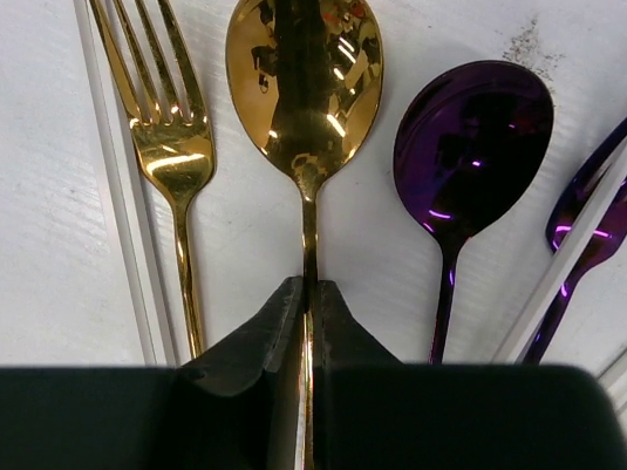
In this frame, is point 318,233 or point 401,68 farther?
point 318,233

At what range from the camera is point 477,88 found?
4.03 inches

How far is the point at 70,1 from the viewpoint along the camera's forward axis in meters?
0.123

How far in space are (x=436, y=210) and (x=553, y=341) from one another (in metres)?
0.068

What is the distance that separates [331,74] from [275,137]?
0.83 inches

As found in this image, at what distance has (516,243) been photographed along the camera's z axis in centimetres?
13.7

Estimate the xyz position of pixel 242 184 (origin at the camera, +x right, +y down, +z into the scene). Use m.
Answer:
(-0.021, -0.015, 0.139)

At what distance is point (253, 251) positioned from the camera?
147 mm

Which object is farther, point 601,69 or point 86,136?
point 86,136

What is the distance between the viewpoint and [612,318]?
0.144 meters

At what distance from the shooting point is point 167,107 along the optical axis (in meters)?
0.128

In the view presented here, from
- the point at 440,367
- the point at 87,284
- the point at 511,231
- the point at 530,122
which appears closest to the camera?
the point at 440,367

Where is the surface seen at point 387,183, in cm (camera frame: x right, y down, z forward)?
(2.2, -1.5, 13.4)

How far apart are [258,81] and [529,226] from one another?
88 mm

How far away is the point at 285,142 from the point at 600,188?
89mm

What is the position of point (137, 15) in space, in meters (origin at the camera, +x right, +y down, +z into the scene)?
(-0.046, -0.058, 0.122)

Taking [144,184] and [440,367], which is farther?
[144,184]

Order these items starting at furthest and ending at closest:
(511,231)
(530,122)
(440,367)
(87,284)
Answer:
1. (87,284)
2. (511,231)
3. (530,122)
4. (440,367)

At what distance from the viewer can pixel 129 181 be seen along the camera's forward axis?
5.54 inches

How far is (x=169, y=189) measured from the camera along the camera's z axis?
139mm

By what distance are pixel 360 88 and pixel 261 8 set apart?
0.029 meters

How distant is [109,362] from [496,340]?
0.138 meters

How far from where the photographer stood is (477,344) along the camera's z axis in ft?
0.499
